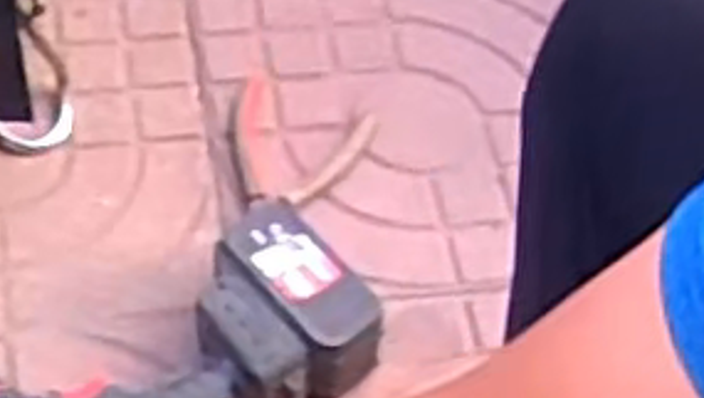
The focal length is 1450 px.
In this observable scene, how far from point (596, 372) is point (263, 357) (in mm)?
498

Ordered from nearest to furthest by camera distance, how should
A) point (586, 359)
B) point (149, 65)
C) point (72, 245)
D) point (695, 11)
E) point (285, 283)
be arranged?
point (586, 359), point (695, 11), point (285, 283), point (72, 245), point (149, 65)

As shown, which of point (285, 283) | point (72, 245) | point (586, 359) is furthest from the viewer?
point (72, 245)

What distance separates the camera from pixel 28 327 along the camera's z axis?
0.923 m

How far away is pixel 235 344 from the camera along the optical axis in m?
0.862

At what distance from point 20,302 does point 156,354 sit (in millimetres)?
96

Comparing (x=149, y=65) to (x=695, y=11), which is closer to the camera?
(x=695, y=11)

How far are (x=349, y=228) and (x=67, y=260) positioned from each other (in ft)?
0.630

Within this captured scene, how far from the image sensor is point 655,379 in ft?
1.160

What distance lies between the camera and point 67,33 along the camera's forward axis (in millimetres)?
1089

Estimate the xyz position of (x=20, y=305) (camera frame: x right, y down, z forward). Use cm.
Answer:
(-21.4, 6.9, 93.4)

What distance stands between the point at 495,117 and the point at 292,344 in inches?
11.95

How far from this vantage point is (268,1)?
3.747ft

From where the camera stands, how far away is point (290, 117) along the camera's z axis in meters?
1.065

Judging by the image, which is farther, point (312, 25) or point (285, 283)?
point (312, 25)

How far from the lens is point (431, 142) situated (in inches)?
41.72

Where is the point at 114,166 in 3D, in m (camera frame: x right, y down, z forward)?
(-0.166, -0.022, 1.018)

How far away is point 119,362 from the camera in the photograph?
915 millimetres

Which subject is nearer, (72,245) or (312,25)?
(72,245)

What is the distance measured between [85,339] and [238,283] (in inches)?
4.71

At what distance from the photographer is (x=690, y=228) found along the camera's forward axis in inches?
14.04

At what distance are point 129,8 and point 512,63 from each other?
29.6 cm

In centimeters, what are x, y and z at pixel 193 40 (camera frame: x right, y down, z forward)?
(-12.0, -11.9, 110.5)
